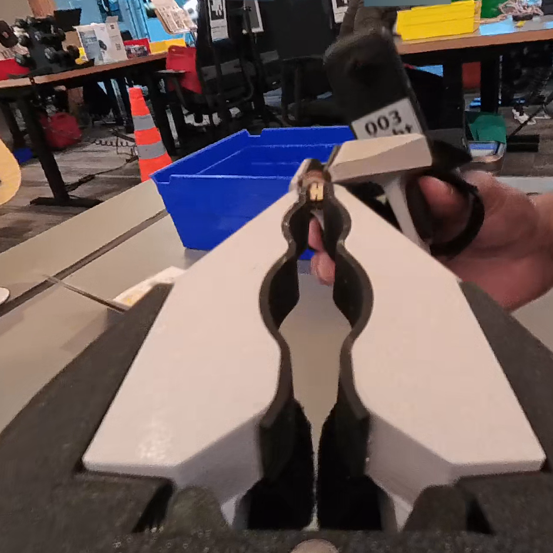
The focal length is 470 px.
- distance camera to point (59, 425): 2.9 inches
- closest to lens, point (136, 171) or point (421, 424): point (421, 424)
- point (326, 496) compared to point (259, 101), nearer: point (326, 496)
- depth at point (228, 416): 2.9 inches
